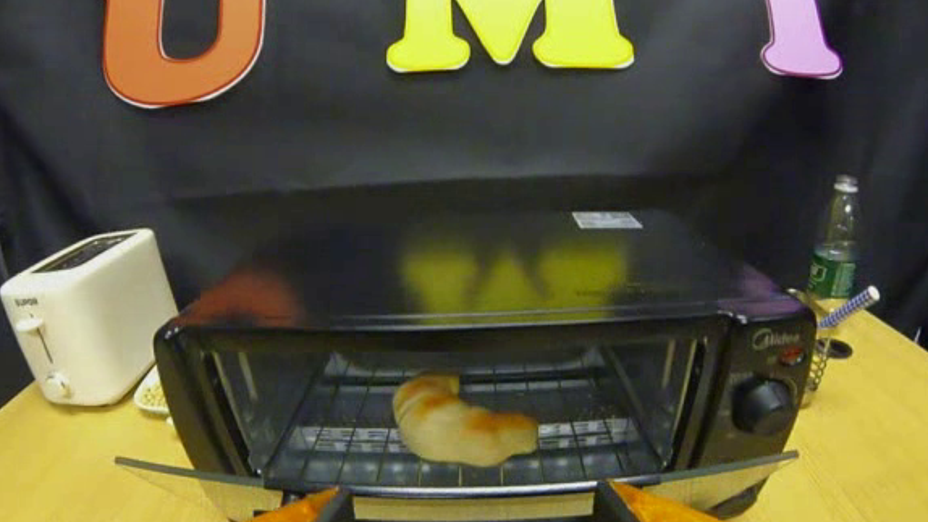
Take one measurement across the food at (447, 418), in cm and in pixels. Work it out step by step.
Physical span ≈ 8.6 cm
Edge pixels: (393, 412), (538, 428)
Span in pixels = √((538 - 393)² + (428 - 412)²) = 146 px
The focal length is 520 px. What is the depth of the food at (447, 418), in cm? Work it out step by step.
Depth = focal length × physical span / span in pixels = 520 × 8.6 / 146 = 30.6 cm
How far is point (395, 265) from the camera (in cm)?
28.9
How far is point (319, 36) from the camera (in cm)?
58.5
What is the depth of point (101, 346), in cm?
40.8
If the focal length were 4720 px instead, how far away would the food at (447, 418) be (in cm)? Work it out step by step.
Depth = focal length × physical span / span in pixels = 4720 × 8.6 / 146 = 278.0 cm
